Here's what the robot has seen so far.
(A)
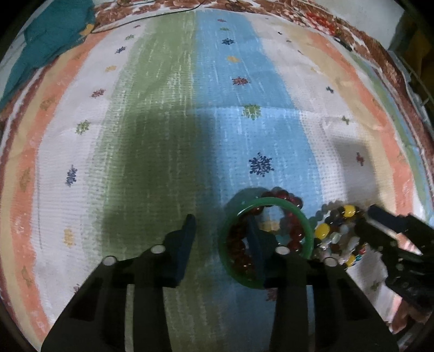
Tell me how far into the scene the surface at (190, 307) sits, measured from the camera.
Close to 10.1 cm.
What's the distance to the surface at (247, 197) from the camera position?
Roughly 13.7 cm.
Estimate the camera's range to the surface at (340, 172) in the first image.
Close to 15.0 cm.
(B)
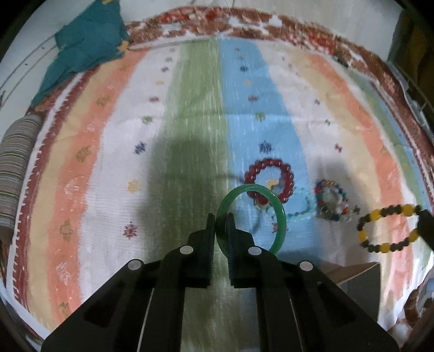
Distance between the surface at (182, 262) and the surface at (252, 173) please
Best guess: 16.8 cm.
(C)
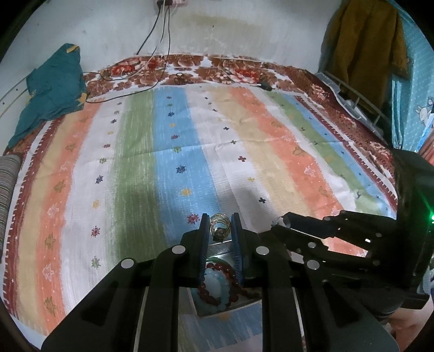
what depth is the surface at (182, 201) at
Approximately 30.6 cm.
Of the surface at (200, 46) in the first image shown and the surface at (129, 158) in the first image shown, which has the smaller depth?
The surface at (129, 158) in the first image shown is closer.
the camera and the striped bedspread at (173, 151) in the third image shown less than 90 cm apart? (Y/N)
Y
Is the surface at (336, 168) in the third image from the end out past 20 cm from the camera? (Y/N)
N
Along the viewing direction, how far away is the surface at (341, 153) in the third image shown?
It's roughly 51.7 cm from the lens.
